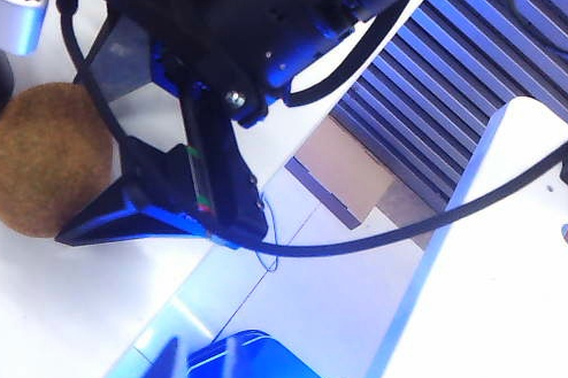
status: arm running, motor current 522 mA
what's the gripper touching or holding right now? it looks like it's at the side of a round, fuzzy brown object.
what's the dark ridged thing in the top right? it looks like a slatted panel or shutter with parallel ridges.
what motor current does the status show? 522 mA
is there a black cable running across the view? yes, a black cable curves across the picture.
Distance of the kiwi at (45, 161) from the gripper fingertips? 147mm
